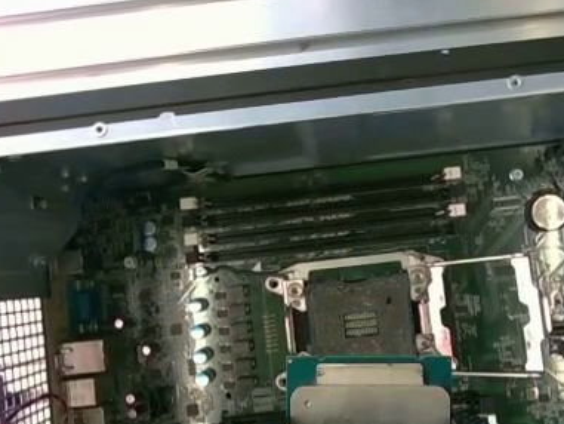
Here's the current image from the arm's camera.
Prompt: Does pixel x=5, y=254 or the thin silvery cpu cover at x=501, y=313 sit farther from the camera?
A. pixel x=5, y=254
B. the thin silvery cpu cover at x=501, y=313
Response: B. the thin silvery cpu cover at x=501, y=313

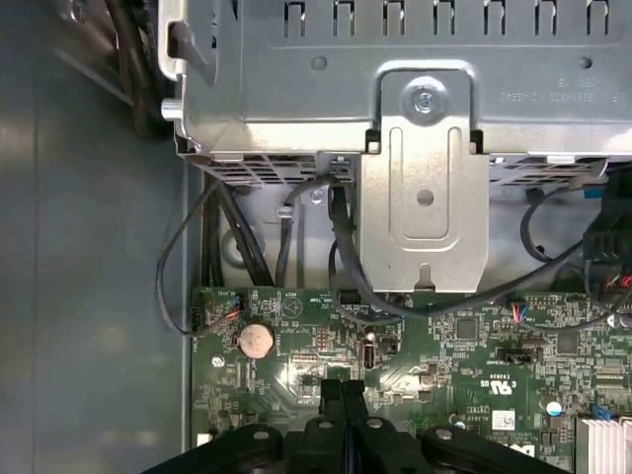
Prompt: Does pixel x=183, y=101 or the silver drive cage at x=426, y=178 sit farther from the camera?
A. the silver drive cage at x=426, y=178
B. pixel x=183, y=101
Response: A. the silver drive cage at x=426, y=178

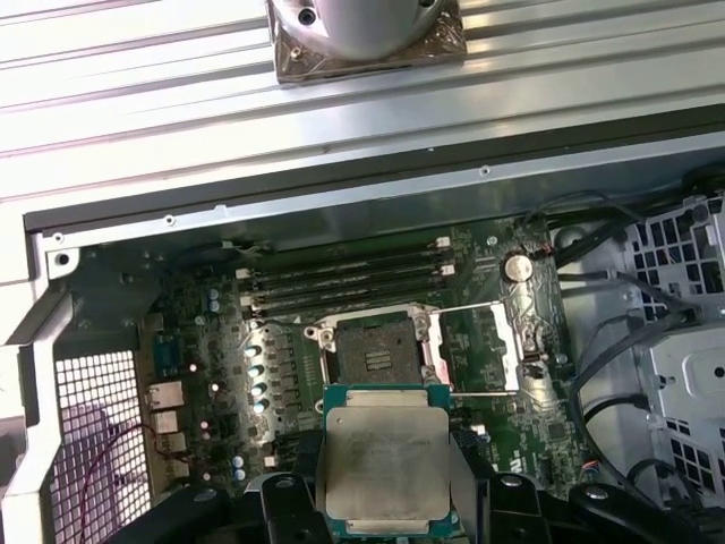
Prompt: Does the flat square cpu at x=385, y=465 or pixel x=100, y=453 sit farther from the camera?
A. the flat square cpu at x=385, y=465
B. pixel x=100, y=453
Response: B. pixel x=100, y=453

